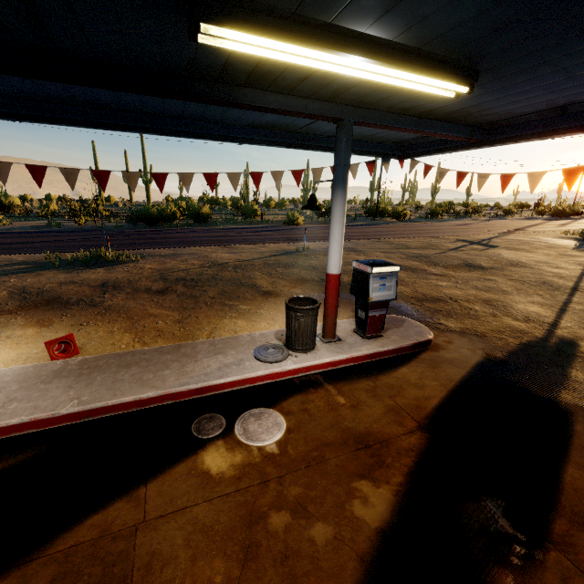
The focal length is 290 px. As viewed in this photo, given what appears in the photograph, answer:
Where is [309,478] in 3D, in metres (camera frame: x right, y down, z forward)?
(0.19, 2.03, 3.17)

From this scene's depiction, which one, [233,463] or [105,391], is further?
[105,391]

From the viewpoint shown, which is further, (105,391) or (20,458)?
(105,391)

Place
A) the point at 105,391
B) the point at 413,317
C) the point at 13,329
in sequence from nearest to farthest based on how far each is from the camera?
the point at 105,391 < the point at 13,329 < the point at 413,317

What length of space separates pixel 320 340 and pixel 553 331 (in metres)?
5.79

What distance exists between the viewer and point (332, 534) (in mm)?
2650

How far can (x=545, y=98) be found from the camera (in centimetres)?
400

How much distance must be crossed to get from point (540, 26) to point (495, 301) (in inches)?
313

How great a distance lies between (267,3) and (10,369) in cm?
592

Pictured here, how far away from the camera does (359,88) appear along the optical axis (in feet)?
12.8

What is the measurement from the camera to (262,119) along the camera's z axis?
5559 millimetres

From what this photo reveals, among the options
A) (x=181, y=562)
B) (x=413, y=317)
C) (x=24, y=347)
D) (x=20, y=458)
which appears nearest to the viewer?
(x=181, y=562)

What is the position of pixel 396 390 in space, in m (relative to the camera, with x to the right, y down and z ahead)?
(1.68, 1.58, 4.71)

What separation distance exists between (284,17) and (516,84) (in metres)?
3.07

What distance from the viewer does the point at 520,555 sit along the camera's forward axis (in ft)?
8.33

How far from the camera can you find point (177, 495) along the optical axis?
2.95 meters

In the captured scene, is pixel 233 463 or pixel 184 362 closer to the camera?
pixel 233 463

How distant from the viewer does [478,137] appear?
570 cm

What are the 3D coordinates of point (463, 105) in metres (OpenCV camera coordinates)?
(2.58, -2.82, 4.41)

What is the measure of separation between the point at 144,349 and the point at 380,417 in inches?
163

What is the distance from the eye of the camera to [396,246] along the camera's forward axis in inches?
647

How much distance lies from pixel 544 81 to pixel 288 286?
279 inches

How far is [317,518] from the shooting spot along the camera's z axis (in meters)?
2.77
